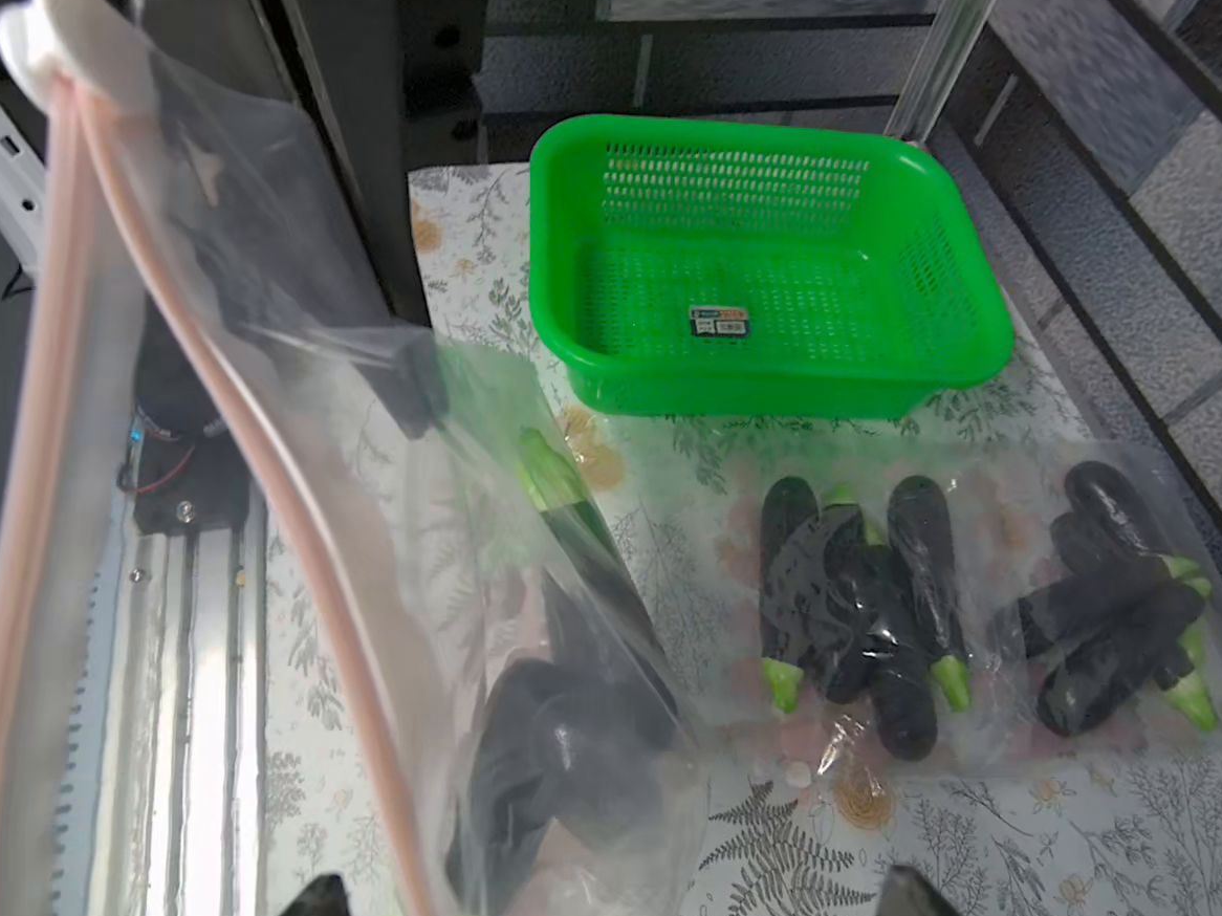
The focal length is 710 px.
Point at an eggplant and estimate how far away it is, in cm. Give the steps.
Pixel: (1117, 658)
Edges: (1046, 726), (1191, 588)
Span in the image = √((1191 - 1046)² + (726 - 588)²) = 200 px
True span ≈ 14.5 cm
Depth = focal length × true span / span in the image = 710 × 14.5 / 200 = 51.5 cm
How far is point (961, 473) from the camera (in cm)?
60.4
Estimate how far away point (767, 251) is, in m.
0.701
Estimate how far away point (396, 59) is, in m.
0.135
